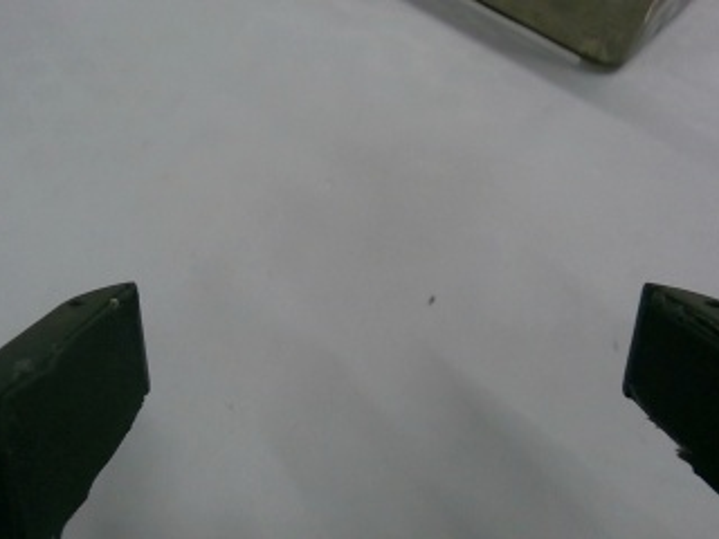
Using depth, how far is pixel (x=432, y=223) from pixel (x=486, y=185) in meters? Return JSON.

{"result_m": 0.026}

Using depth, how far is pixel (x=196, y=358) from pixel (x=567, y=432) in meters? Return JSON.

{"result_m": 0.100}

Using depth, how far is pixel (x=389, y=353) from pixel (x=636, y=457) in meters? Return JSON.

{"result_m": 0.067}

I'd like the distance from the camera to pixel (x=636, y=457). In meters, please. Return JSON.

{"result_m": 0.126}

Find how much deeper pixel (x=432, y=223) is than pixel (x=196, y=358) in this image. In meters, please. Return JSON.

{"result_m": 0.027}

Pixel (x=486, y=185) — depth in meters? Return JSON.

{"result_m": 0.167}

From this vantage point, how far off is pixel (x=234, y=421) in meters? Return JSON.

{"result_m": 0.124}

